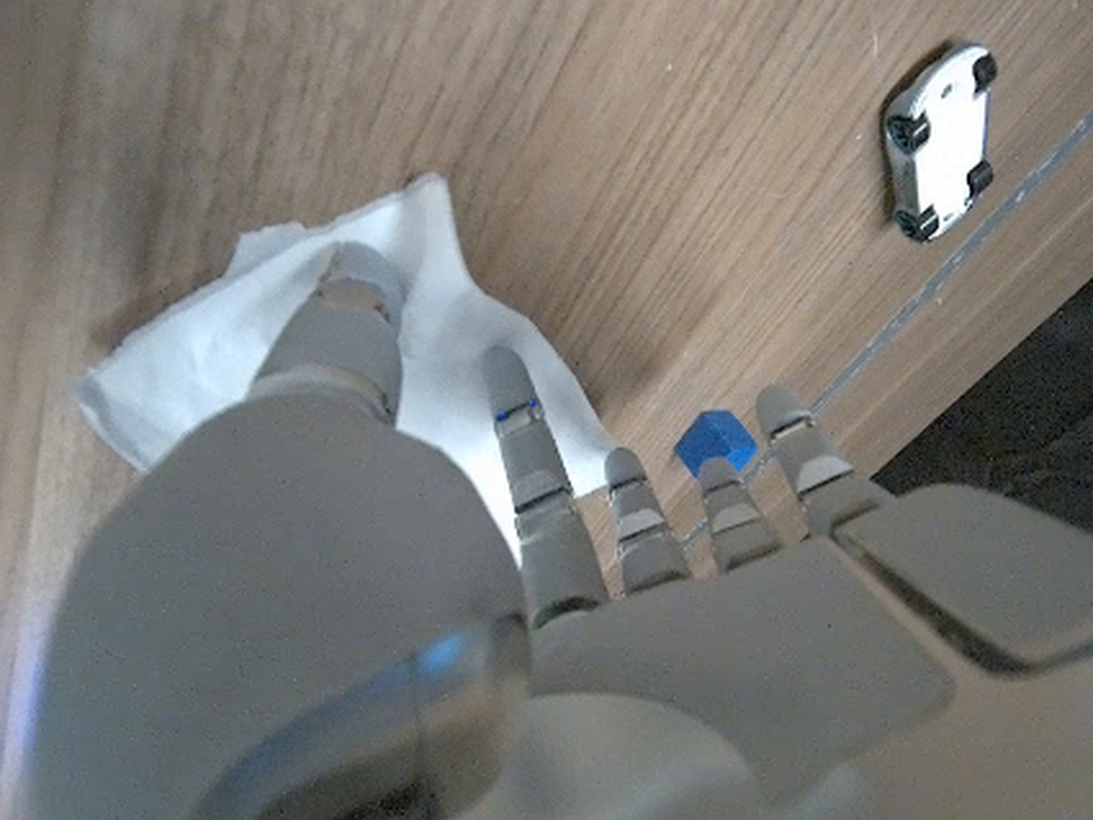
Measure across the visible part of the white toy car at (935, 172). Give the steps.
True size ≈ 5.8 cm
Edges: (932, 238), (941, 56)
Size in the image = √((941 − 932)² + (238 − 56)²) = 182 px
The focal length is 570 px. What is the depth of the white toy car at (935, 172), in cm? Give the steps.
Depth = focal length × true size ÷ size in the image = 570 × 5.8 ÷ 182 = 18.2 cm
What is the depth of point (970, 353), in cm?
34.0
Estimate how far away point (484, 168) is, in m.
0.12
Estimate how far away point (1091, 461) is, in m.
0.49
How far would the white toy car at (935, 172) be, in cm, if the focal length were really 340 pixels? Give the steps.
Depth = focal length × true size ÷ size in the image = 340 × 5.8 ÷ 182 = 10.8 cm
